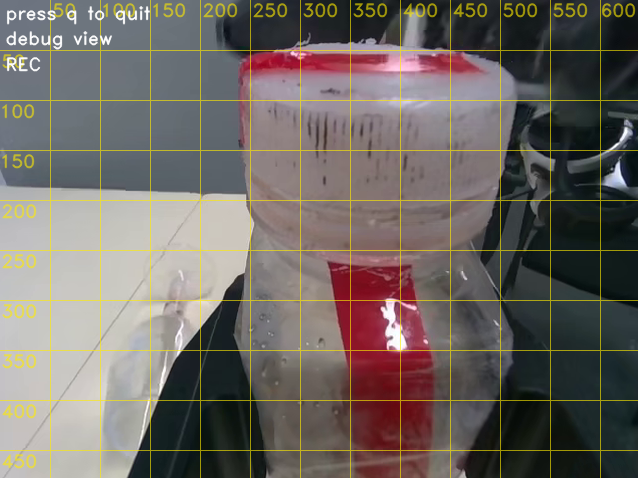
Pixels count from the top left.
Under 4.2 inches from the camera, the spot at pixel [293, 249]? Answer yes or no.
Yes
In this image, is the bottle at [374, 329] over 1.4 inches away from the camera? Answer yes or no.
Yes
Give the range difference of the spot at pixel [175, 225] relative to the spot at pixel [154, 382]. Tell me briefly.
The spot at pixel [175, 225] sits 10.1 inches further back.
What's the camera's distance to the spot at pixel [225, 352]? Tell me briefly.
Maybe 2.5 inches.
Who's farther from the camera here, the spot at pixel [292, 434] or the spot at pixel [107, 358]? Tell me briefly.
I think the spot at pixel [107, 358].
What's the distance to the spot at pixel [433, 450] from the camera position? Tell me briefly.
It's about 2.5 inches away.
